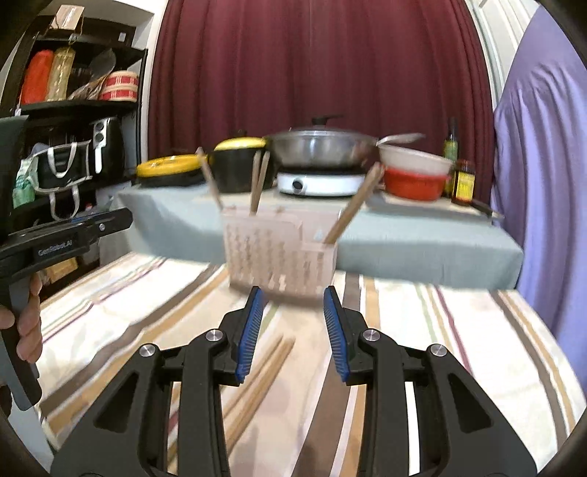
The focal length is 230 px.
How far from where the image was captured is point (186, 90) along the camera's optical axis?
0.935 m

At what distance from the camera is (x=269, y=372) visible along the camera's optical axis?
0.224 meters

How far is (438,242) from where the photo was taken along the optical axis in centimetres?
40.2

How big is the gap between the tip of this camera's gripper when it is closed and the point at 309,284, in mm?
206

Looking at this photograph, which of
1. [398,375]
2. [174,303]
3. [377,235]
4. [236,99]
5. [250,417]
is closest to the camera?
[398,375]

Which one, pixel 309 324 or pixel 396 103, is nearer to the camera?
pixel 309 324

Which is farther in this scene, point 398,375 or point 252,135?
point 252,135

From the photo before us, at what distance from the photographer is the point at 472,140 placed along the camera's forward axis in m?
0.579

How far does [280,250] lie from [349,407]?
0.226 m

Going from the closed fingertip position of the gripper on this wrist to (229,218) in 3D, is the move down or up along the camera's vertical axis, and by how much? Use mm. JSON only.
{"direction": "up", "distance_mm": 65}

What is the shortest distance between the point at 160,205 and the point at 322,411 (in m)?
0.675

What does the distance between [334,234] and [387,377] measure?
0.241 m

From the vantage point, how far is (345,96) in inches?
31.45

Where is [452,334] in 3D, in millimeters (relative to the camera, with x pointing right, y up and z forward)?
(235, -143, 250)

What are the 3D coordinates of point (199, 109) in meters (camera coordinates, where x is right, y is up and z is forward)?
(-0.505, 0.682, 0.992)

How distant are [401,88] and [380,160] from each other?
501mm

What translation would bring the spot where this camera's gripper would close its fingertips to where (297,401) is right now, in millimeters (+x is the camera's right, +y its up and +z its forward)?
(3, -131, 57)

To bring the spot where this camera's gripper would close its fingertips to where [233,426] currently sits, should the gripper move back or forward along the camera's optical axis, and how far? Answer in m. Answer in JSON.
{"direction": "forward", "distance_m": 0.022}

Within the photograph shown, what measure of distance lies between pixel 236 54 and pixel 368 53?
2.127ft

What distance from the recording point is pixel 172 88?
36.52 inches

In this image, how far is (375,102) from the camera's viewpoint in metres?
0.786

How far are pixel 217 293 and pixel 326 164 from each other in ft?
1.212

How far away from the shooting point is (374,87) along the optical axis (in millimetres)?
759

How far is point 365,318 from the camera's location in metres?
0.313

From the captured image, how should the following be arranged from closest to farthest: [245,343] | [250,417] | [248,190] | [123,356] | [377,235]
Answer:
1. [245,343]
2. [250,417]
3. [123,356]
4. [377,235]
5. [248,190]

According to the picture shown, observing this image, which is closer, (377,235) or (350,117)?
(377,235)

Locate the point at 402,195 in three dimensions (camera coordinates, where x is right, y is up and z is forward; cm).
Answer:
(28.1, 10.9, 53.4)
